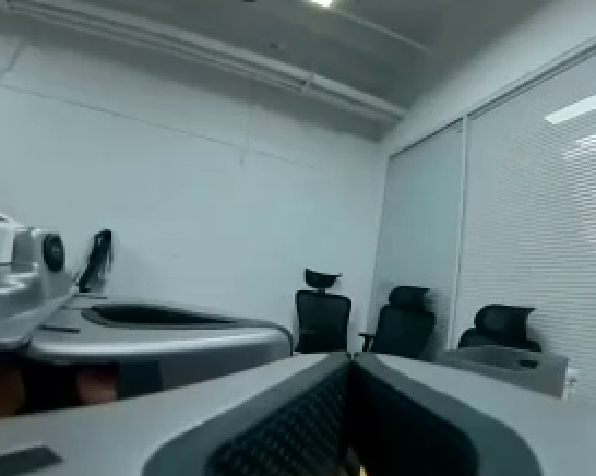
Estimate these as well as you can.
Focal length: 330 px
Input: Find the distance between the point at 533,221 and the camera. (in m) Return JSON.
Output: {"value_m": 1.3}
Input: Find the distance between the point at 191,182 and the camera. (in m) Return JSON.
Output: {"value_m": 2.8}
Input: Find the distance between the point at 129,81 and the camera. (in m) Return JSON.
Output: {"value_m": 2.7}
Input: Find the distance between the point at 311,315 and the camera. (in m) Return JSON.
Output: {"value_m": 2.7}
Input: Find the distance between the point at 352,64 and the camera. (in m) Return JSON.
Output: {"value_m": 2.9}
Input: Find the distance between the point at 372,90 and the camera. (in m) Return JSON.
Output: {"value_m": 3.0}
